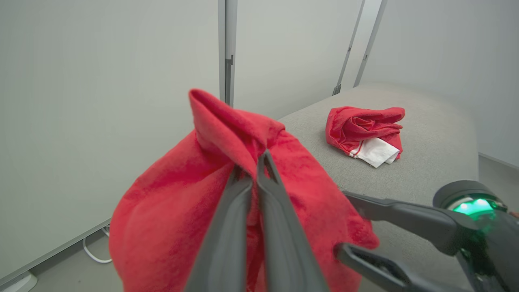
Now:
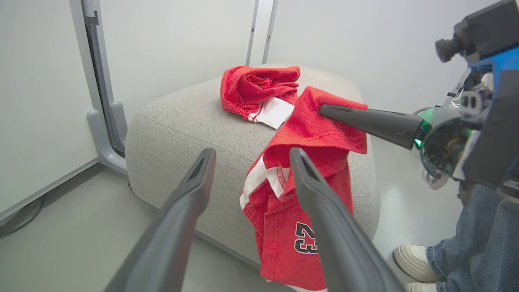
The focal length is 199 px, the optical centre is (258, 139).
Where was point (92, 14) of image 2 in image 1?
[230, 57]
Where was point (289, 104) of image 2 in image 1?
[390, 145]
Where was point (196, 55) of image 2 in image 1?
[295, 79]
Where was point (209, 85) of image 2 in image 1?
[311, 114]
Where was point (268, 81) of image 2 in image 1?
[372, 122]
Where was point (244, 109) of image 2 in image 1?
[346, 145]
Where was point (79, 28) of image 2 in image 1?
[221, 68]
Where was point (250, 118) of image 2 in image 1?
[351, 154]
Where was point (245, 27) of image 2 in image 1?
[341, 48]
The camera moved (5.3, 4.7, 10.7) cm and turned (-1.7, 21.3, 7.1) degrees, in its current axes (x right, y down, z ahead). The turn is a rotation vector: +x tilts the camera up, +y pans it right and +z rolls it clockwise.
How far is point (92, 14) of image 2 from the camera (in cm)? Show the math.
Same point in image 1: (230, 57)
Lens distortion: too large to triangulate
Depth ≈ 49.0 cm
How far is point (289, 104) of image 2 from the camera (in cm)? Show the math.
Same point in image 1: (390, 145)
Lens distortion: small
With the camera's turn undone = (390, 145) rotated by (1.7, -21.3, -7.1) degrees = (301, 129)
Disparity in y = 129 − 104 = 25 px
Pixels from centre = 129 − 139 = -10 px
Depth = (focal length × move down − pixels from centre × move ahead) / disparity = (199 × 4.7 − (-10) × 10.7) / 25 = (935.3 − (-107)) / 25 = 1042.3 / 25 = 41.7 cm
